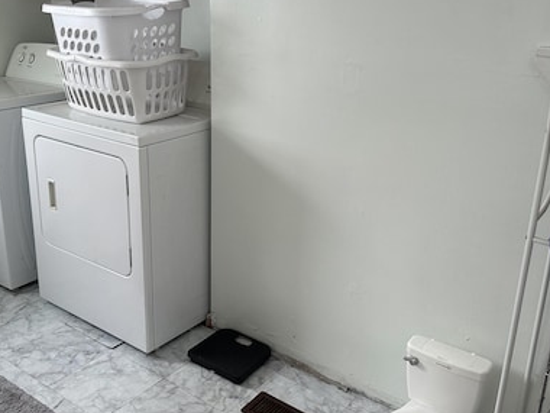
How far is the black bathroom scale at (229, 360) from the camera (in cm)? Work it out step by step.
Endpoints: (187, 355), (271, 350)
Physical span: about 34.3 cm
Span in the image = sqrt((271 - 187)^2 + (355 - 350)^2) = 84 px
Focal length: about 630 px
Distance from the camera = focal length * physical span / span in the image = 630 * 34.3 / 84 = 257.2 cm
